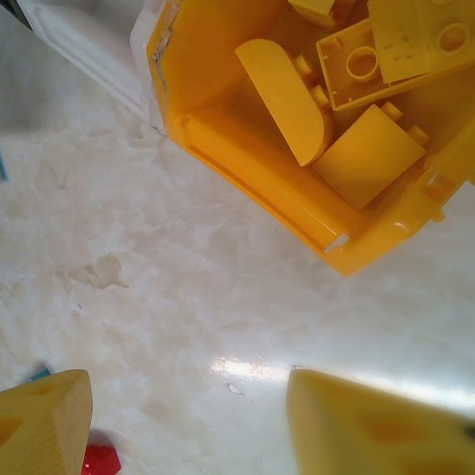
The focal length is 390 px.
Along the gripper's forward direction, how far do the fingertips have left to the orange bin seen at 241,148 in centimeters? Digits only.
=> 11.5
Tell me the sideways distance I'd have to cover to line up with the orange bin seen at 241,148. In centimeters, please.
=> right: 2.6
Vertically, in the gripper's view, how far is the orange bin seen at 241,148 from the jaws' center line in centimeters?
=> up: 3.2
